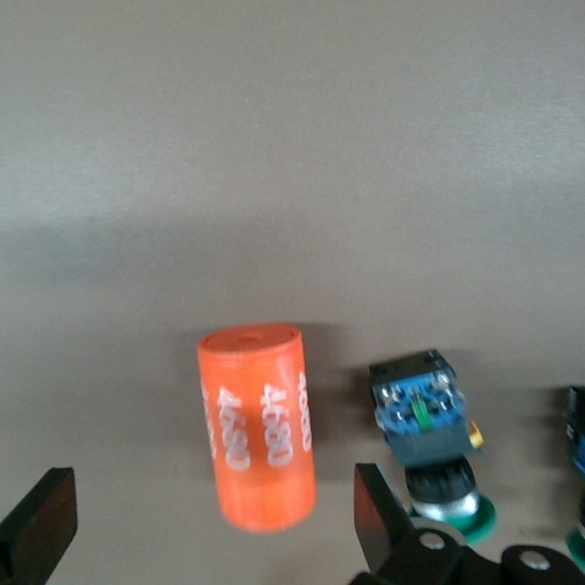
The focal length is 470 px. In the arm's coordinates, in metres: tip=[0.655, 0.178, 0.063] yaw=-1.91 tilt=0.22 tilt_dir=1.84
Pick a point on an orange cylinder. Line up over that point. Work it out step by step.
Orange cylinder: pixel (252, 372)
Where the gripper would land: (235, 434)
Gap right in the image: about 0.007 m
Gap up in the image: about 0.027 m
Image right, in the arm's axes = (cos(yaw), sin(yaw)) = (cos(-1.91), sin(-1.91)) = (-0.333, -0.943)
Image up, in the arm's axes = (-sin(yaw), cos(yaw)) = (0.943, -0.333)
Move = gap right * image right + gap up * image up = 0.007 * (-0.333, -0.943) + 0.027 * (0.943, -0.333) = (0.023, -0.016) m
Goal = tip + move = (0.655, 0.178) + (0.023, -0.016) = (0.678, 0.162) m
Distance to move = sqrt(0.023^2 + (-0.016)^2) = 0.028 m
Lined up before moving (within 0.02 m)? 0.028 >= 0.02, so no
